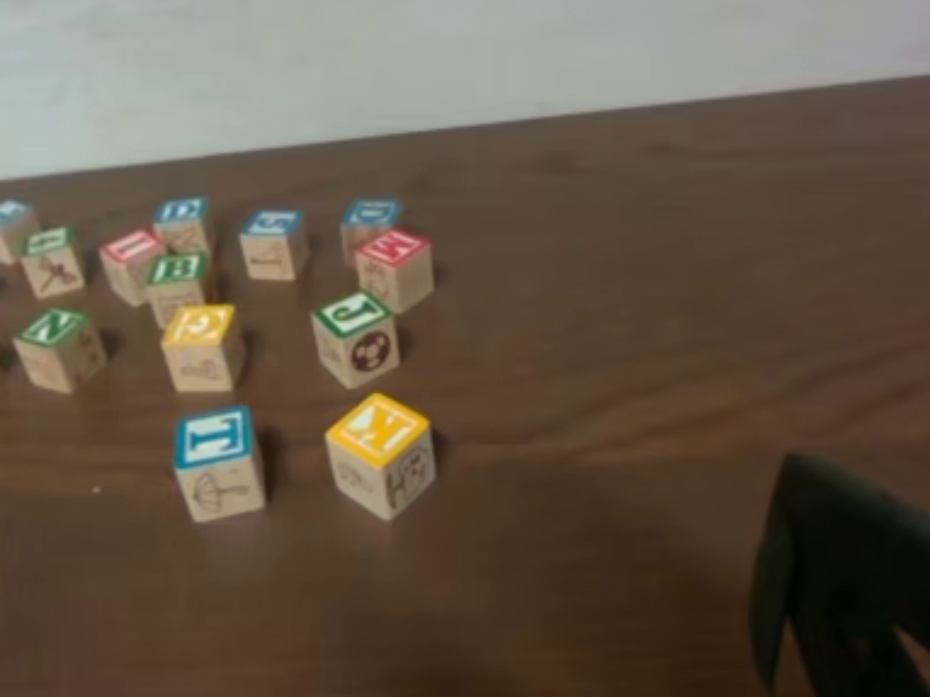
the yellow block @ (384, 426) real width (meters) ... 0.028
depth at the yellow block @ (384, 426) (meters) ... 0.303
